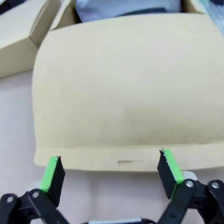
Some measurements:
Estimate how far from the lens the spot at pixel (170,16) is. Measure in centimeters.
20.9 centimeters.
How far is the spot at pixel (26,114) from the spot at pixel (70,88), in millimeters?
147 millimeters.
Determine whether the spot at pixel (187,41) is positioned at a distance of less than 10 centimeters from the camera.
Nope.
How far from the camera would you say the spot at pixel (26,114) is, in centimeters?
28.8 centimeters.
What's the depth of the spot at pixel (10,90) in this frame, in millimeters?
326 millimeters.
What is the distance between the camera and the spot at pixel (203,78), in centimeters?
16.8 centimeters.
